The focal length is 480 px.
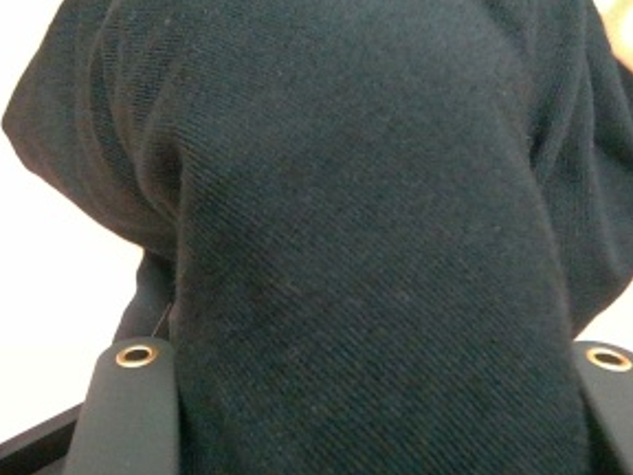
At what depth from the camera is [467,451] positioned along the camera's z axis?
54 mm

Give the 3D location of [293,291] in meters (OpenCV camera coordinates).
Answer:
(-0.003, 0.007, 0.058)

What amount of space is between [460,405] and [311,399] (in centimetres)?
1.7

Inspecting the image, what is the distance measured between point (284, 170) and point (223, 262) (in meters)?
0.014

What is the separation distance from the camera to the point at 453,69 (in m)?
0.064

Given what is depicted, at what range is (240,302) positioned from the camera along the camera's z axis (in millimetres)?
60

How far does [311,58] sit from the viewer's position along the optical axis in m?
0.063

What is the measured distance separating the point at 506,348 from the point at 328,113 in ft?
0.118

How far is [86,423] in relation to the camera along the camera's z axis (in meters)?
0.061

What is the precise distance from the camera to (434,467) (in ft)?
0.174

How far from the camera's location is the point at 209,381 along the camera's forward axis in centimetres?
6.2

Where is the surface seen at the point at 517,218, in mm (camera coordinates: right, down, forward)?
(26, -2, 62)

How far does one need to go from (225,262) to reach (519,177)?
0.041 meters

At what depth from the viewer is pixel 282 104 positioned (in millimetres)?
62

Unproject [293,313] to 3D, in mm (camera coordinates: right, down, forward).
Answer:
(-3, 9, 57)

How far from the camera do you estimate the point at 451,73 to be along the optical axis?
0.064m
